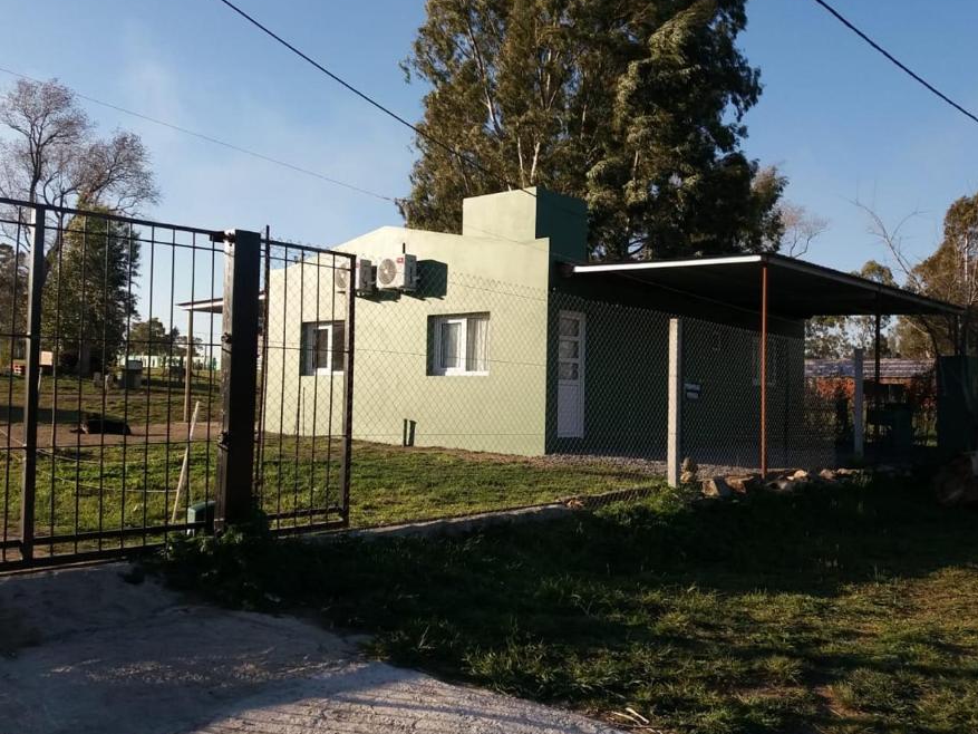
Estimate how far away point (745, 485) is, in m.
9.141
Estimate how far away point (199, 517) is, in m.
5.559
